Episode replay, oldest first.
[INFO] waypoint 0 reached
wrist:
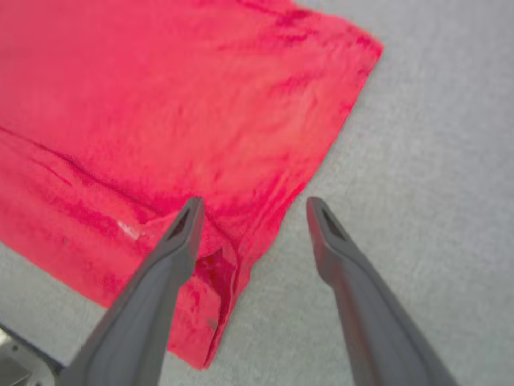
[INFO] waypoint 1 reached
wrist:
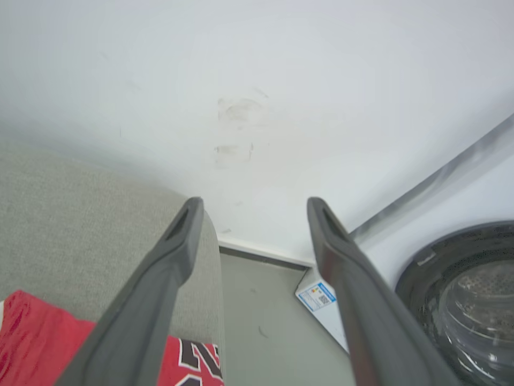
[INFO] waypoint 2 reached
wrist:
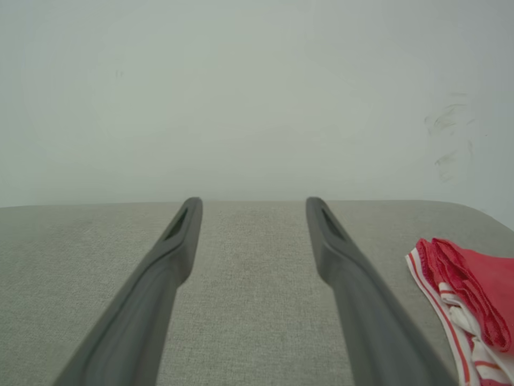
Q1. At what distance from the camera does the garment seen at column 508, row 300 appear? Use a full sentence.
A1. In this image, the depth of the garment seen at column 508, row 300 is roughly 212 millimetres.

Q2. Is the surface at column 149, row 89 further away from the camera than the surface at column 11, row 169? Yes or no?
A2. No

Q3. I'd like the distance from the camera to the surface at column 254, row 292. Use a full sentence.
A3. The estimated depth of the surface at column 254, row 292 from the camera is 282 millimetres.

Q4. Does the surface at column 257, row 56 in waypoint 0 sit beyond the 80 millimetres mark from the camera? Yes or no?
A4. Yes

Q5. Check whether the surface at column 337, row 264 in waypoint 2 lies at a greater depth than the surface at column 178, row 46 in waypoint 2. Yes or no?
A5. No

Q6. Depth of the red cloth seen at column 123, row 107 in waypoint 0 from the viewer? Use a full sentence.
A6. The camera is separated from the red cloth seen at column 123, row 107 in waypoint 0 by 180 millimetres.

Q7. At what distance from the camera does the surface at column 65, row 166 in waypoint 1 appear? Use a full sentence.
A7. Judging by eye, the surface at column 65, row 166 in waypoint 1 is 350 millimetres from the camera.

